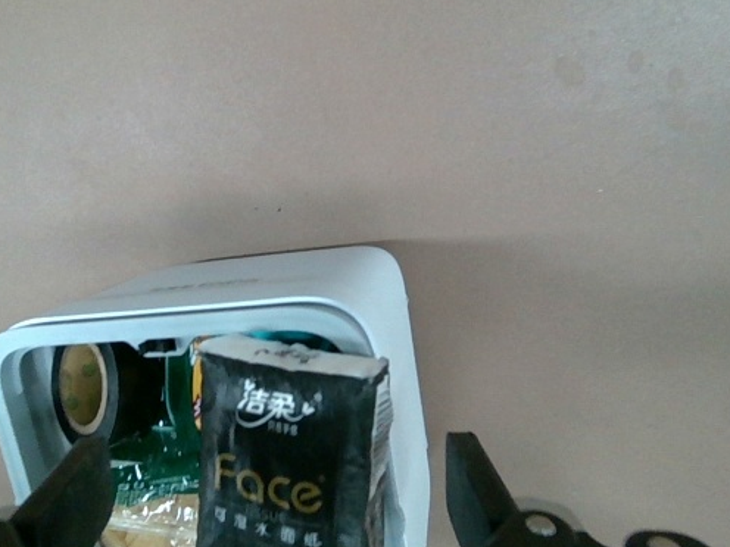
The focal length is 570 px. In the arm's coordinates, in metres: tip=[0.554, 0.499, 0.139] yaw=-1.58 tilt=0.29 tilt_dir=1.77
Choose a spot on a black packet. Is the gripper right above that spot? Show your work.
Black packet: at (290, 471)
Where the gripper would land: (279, 444)
Gap right in the picture: about 0.005 m
Gap up in the picture: about -0.005 m
Picture right, in the arm's axes = (cos(yaw), sin(yaw)) = (cos(-1.58), sin(-1.58)) = (-0.009, -1.000)
Picture up, in the arm's axes = (-sin(yaw), cos(yaw)) = (1.000, -0.009)
Move = gap right * picture right + gap up * picture up = 0.005 * (-0.009, -1.000) + (-0.005) * (1.000, -0.009) = (-0.005, -0.005) m
Target = tip + move = (0.554, 0.499) + (-0.005, -0.005) = (0.549, 0.494) m
Distance to move = sqrt((-0.005)^2 + (-0.005)^2) = 0.007 m
Lined up (within 0.02 m)? 0.007 < 0.02, so yes
